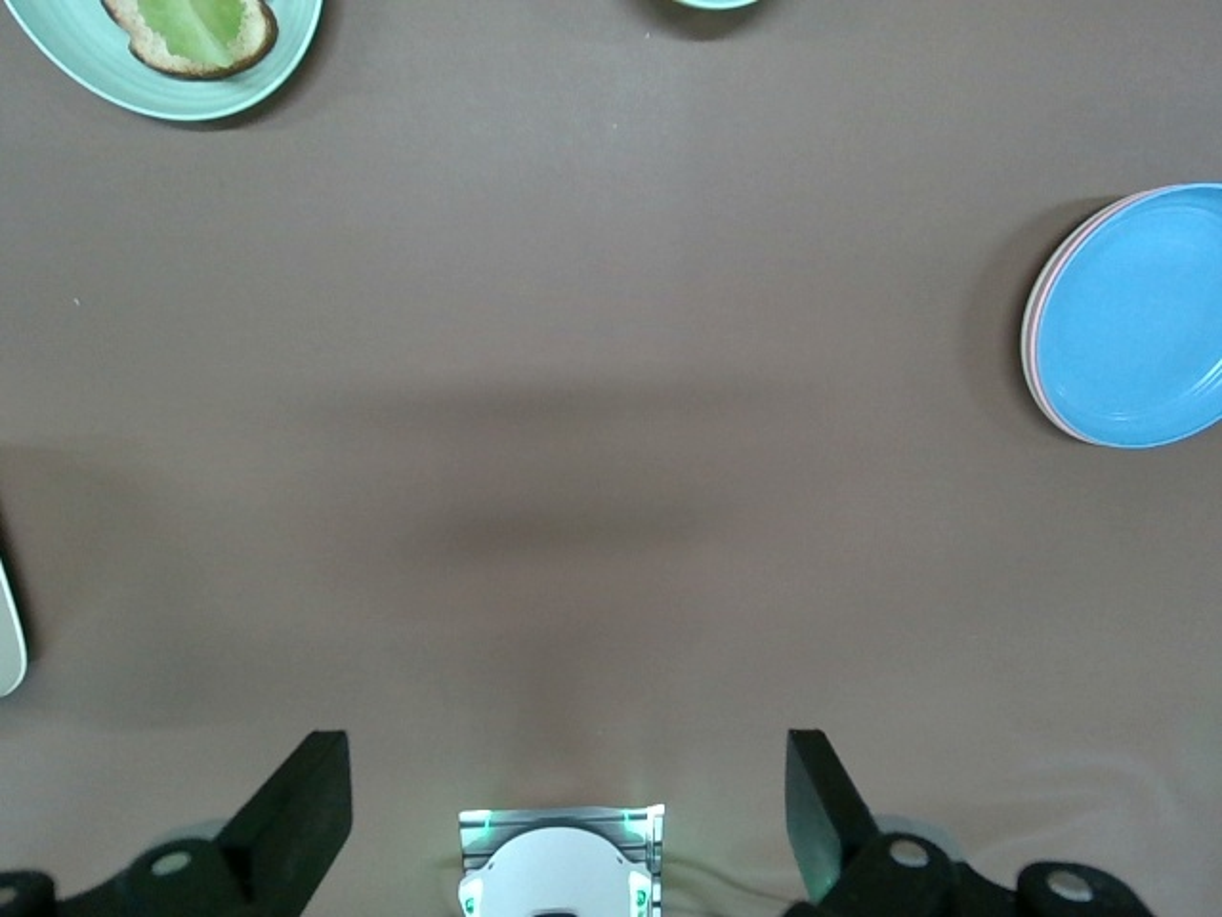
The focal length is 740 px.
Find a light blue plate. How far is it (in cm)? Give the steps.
Position in the image: (1131, 319)
Opposite edges: (1128, 207), (1128, 446)
Apparent size = 446 - 207 = 239 px
Actual size ≈ 18.9 cm
Distance = focal length · actual size / apparent size = 740 · 18.9 / 239 = 58.5 cm
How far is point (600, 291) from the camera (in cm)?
55.1
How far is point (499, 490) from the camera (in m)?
0.596
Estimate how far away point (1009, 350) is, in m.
0.587
